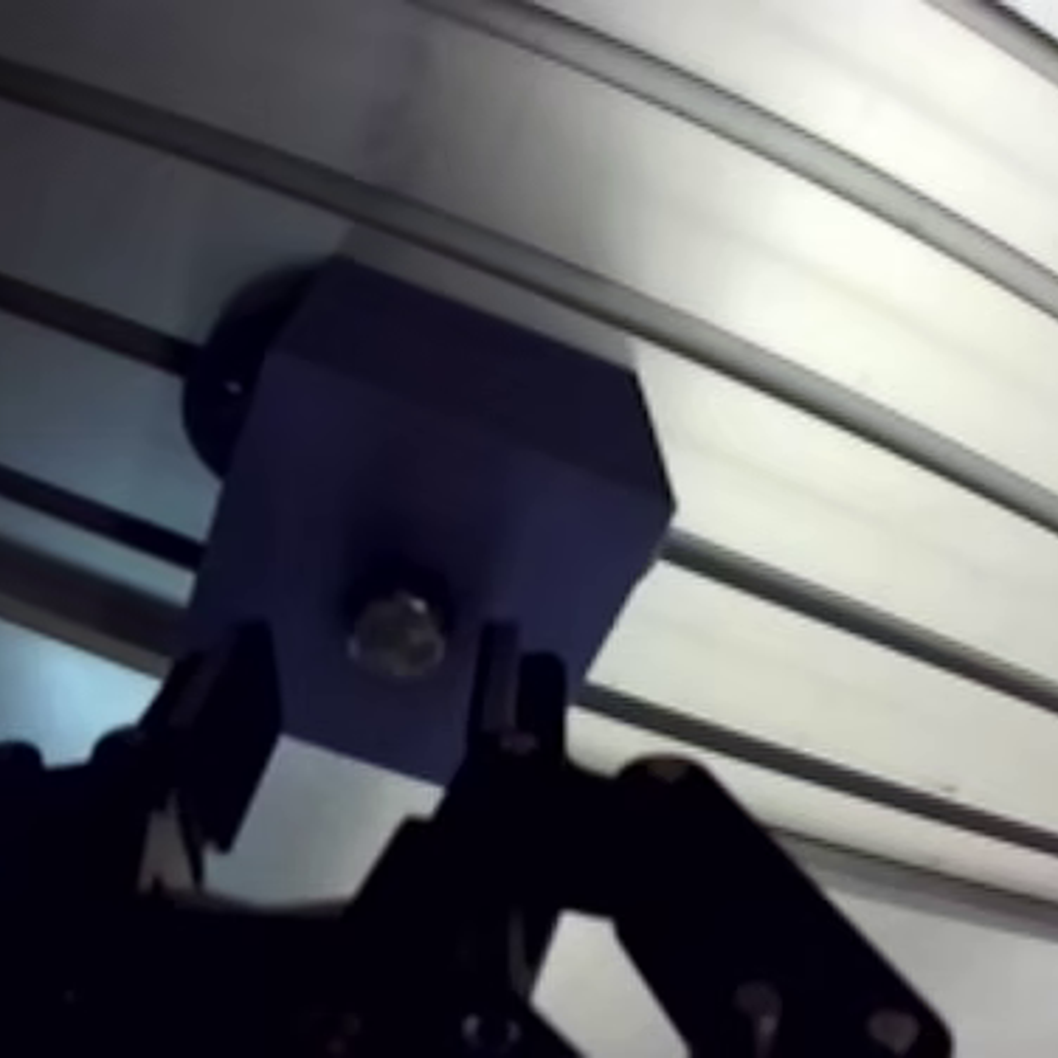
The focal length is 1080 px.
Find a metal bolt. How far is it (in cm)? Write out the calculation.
Location: (398, 640)
Edge pixels: (358, 615), (444, 658)
Size in pixels = sqrt((444 - 358)^2 + (658 - 615)^2) = 96 px
Real size: about 1.7 cm
Depth = focal length * real size / size in pixels = 1080 * 1.7 / 96 = 19.1 cm
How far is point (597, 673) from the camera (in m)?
0.287
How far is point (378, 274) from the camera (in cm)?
22.6
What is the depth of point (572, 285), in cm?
24.1
